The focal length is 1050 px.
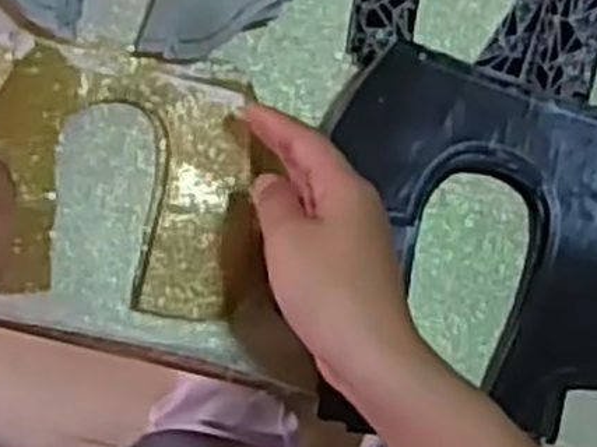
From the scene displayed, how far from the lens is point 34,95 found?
50.0cm

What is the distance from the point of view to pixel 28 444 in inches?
48.43

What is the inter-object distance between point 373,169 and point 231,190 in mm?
72

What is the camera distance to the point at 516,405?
1.755 ft

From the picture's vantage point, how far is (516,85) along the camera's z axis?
532 mm

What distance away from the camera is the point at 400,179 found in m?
0.52

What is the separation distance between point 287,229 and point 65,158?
0.538 feet

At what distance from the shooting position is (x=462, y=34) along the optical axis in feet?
1.81

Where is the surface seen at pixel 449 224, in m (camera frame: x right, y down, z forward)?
(0.080, 0.000, 0.554)

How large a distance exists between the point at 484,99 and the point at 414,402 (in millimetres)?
184

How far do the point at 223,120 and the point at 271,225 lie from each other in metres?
0.11

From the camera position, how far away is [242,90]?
1.724 ft

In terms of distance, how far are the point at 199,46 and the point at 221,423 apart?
2.365 ft

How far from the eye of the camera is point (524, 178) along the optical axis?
53.3cm

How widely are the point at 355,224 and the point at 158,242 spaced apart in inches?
5.02

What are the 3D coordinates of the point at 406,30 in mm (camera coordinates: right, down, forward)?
(56, -100, 535)

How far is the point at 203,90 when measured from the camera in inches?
20.52

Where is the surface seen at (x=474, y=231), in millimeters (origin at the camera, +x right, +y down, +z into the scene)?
(93, 4, 555)
